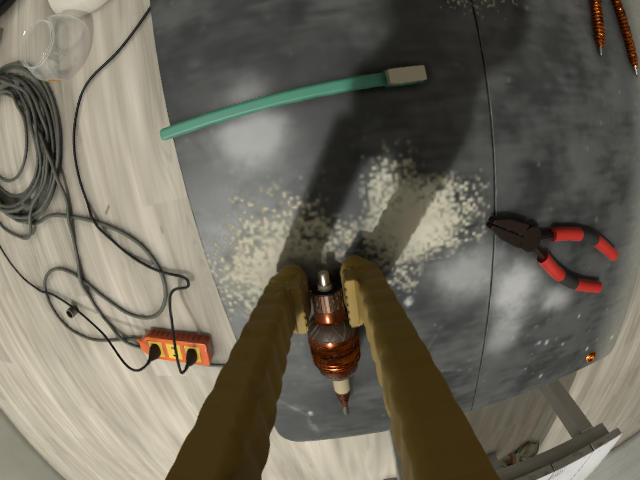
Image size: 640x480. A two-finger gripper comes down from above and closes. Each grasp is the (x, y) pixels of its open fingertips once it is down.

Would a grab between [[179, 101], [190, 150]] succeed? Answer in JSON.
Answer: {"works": false, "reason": "off_balance"}

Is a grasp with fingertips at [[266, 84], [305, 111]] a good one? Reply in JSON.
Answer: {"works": false, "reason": "slips"}

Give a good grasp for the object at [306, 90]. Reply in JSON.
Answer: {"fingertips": [[280, 74], [291, 120]]}

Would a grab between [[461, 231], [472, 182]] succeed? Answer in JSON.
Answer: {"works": false, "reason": "misses"}

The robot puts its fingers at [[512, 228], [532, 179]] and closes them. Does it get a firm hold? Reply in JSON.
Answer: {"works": false, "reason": "finger_hits_object"}

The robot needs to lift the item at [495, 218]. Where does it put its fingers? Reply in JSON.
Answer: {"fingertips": [[559, 248], [569, 213]]}

